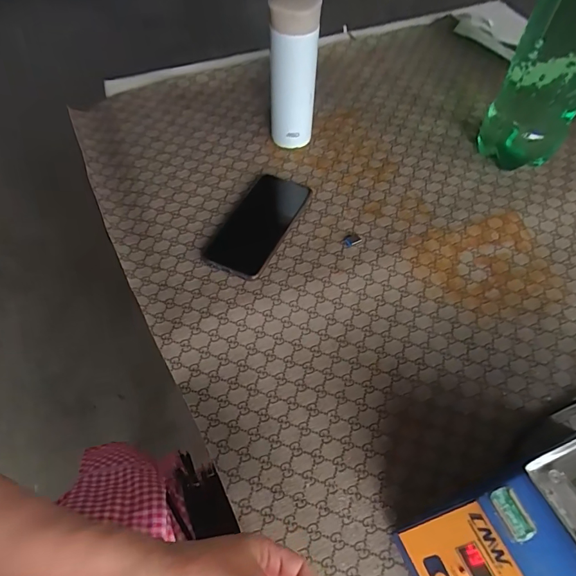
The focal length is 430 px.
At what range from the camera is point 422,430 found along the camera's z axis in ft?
1.396

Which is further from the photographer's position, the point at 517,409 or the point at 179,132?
the point at 179,132

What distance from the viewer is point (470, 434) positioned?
42.4cm

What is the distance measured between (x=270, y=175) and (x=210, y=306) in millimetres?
234

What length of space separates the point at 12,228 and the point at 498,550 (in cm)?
156.0

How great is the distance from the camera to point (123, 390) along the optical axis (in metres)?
1.233

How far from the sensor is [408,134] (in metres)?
0.672

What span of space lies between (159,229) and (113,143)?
0.715 ft

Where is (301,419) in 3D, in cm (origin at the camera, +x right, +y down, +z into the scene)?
(1.4, 13.5, 43.1)

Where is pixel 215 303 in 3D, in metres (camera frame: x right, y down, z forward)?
(-0.084, 0.019, 0.491)

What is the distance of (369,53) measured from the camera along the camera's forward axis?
2.614 ft

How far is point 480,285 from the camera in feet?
1.707

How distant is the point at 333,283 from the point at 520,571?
0.317 metres

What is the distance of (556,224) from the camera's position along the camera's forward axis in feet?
1.856

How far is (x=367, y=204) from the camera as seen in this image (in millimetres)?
588

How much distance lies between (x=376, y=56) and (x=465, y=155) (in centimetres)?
27.9

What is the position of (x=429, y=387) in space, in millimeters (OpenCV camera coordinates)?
(148, 105, 450)

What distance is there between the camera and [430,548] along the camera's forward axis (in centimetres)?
32.9

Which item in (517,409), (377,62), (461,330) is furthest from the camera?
(377,62)

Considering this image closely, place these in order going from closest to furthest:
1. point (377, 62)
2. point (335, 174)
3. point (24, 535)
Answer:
point (24, 535) → point (335, 174) → point (377, 62)

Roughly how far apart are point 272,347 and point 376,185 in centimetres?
28.3

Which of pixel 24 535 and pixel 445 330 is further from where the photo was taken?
pixel 445 330

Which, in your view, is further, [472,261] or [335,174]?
[335,174]
